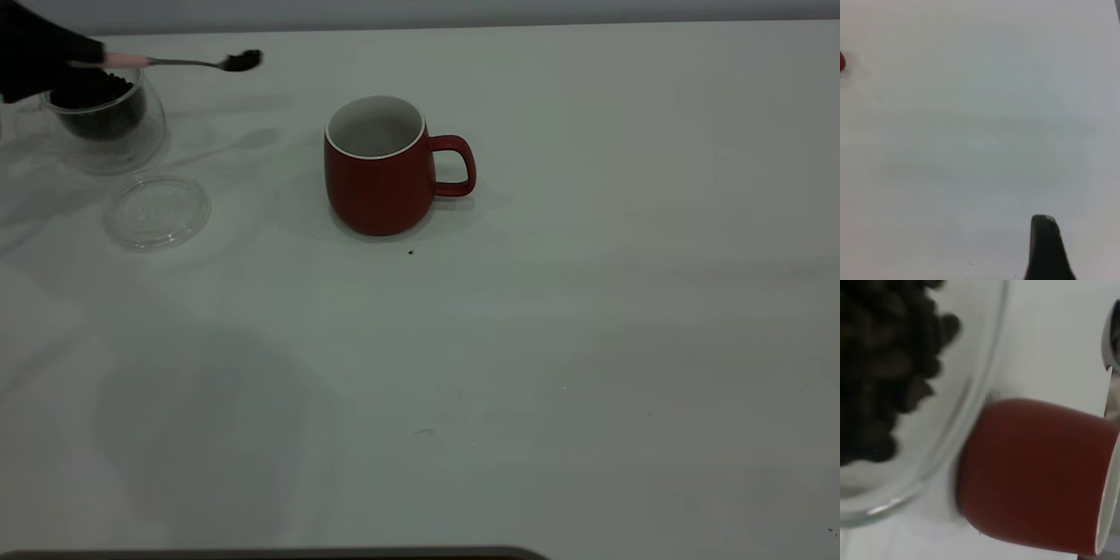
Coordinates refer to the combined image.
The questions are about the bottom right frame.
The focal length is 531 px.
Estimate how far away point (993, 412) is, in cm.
33.5
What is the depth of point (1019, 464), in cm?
31.2
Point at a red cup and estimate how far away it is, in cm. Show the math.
Location: (1037, 471)
Edge pixels: (1022, 544), (1055, 405)
Size in the image = √((1055 − 1022)² + (544 − 405)²) = 143 px
Physical size ≈ 8.8 cm
Depth = focal length × physical size ÷ size in the image = 531 × 8.8 ÷ 143 = 32.7 cm
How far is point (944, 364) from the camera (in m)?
0.29
